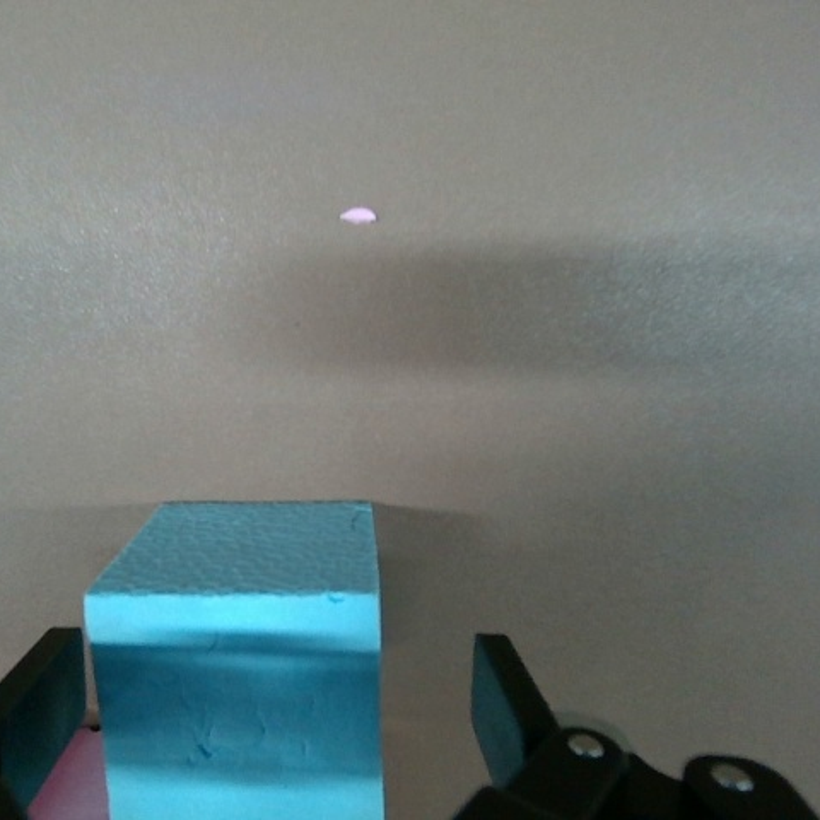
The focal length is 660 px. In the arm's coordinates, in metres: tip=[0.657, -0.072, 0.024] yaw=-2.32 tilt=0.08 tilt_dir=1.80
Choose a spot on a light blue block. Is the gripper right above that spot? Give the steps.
Light blue block: at (234, 668)
Where the gripper would land: (279, 667)
Offset right in the picture ~ -0.006 m
Offset up in the picture ~ 0.016 m
Picture right, in the arm's axes = (cos(yaw), sin(yaw)) = (cos(-2.32), sin(-2.32)) = (-0.681, -0.732)
Picture up, in the arm's axes = (-sin(yaw), cos(yaw)) = (0.732, -0.681)
Move = offset right * picture right + offset up * picture up = -0.006 * (-0.681, -0.732) + 0.016 * (0.732, -0.681) = (0.016, -0.007) m
New position = tip + move = (0.657, -0.072) + (0.016, -0.007) = (0.673, -0.079) m
Distance to move = sqrt(0.016**2 + (-0.007)**2) = 0.017 m
Lined up (within 0.02 m)? 0.017 < 0.02, so yes
